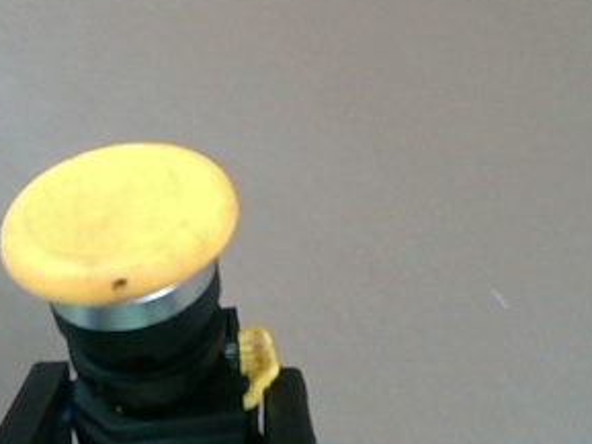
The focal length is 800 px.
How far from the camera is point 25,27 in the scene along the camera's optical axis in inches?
15.74

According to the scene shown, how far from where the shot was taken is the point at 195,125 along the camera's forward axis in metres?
0.38

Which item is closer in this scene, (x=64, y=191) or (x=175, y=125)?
(x=64, y=191)

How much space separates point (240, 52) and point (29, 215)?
0.28 metres

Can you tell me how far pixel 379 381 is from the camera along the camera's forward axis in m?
0.34

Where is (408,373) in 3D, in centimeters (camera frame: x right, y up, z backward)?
(4.5, -6.1, -34.0)

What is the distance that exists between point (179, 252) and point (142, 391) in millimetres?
30

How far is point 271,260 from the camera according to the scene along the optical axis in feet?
1.17

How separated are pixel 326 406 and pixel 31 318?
135 millimetres

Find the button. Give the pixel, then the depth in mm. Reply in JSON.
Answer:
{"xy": [121, 236], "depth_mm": 116}

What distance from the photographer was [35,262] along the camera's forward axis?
114mm

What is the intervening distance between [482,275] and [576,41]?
125mm

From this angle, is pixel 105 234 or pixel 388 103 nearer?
pixel 105 234

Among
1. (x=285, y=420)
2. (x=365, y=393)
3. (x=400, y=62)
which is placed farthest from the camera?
(x=400, y=62)

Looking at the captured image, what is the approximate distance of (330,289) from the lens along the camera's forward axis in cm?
35.2

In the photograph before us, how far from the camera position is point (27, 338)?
0.35m

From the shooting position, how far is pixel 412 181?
14.42 inches

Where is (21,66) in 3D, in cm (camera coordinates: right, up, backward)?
(-14.2, 8.0, -39.3)
